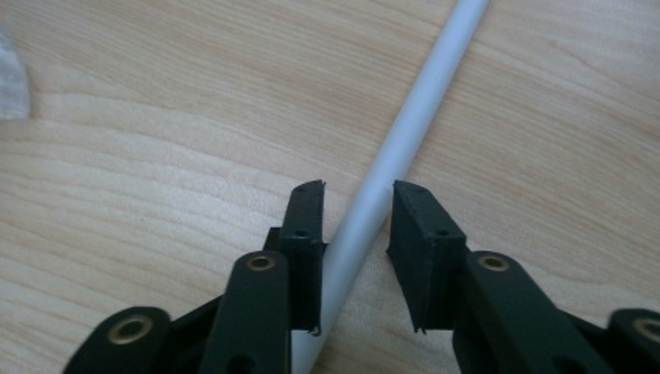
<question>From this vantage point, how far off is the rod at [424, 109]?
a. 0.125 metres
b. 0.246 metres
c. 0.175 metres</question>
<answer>a</answer>
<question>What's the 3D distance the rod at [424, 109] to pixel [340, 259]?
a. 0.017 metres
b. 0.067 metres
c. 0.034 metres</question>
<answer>b</answer>
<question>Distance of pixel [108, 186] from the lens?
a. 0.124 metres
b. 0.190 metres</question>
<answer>a</answer>
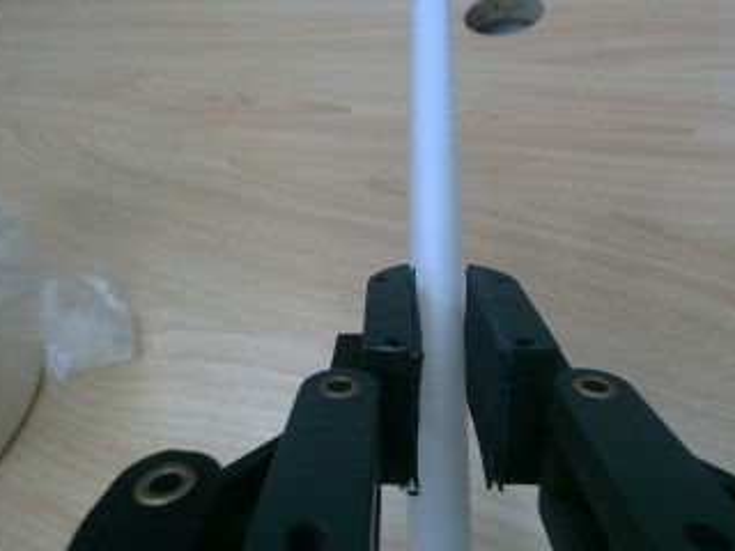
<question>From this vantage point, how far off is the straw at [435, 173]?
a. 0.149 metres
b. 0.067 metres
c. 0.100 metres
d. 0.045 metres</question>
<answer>c</answer>
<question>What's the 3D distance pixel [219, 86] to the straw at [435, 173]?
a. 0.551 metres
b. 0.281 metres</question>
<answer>b</answer>
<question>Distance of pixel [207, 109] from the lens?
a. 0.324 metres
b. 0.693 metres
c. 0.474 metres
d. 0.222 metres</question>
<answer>a</answer>
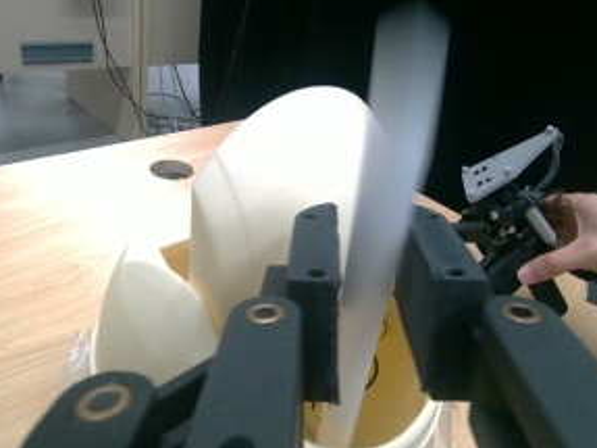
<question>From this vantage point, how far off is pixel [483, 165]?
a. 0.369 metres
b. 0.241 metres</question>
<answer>a</answer>
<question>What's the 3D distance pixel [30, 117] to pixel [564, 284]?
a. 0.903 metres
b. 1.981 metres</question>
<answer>b</answer>
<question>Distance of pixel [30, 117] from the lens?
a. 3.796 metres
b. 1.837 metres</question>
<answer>b</answer>
